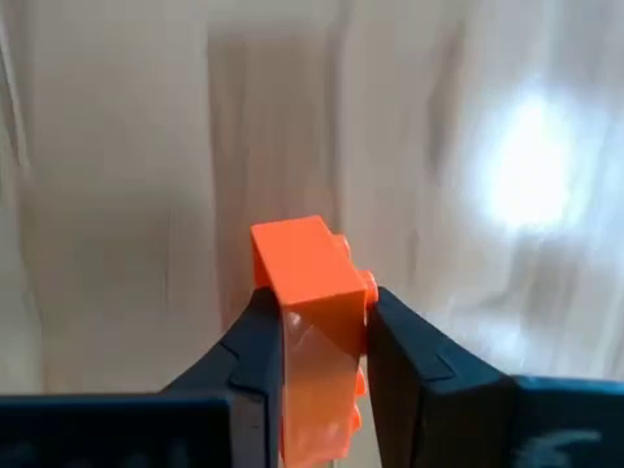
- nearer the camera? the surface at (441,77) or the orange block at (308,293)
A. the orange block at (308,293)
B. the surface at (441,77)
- A
